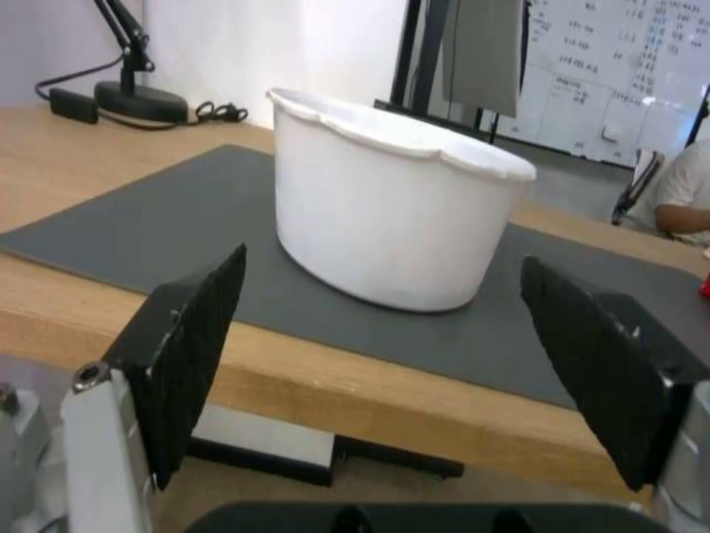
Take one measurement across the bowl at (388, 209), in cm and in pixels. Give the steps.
True size ≈ 17.7 cm
Edges: (275, 173), (498, 244)
Apparent size = √((498 − 275)² + (244 − 173)²) = 234 px
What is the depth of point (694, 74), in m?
2.613
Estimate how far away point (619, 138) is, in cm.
277.1
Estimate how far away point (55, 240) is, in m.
0.248
